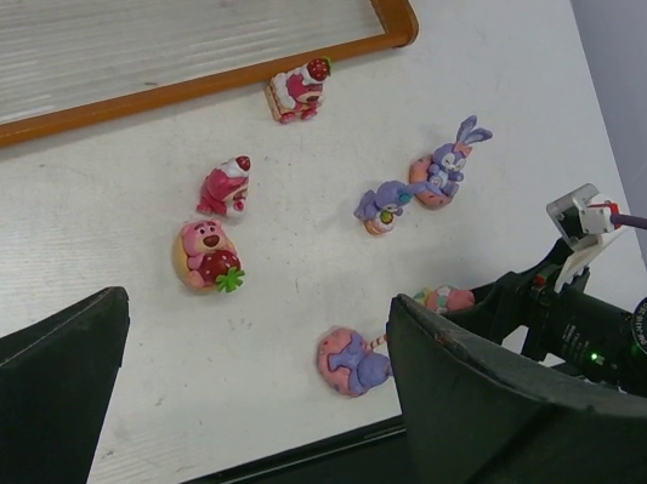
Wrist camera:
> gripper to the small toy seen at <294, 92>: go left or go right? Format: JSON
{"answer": "right"}
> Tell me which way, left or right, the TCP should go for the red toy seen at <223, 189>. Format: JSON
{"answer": "left"}
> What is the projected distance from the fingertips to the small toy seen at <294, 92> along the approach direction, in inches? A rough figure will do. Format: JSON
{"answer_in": 13}
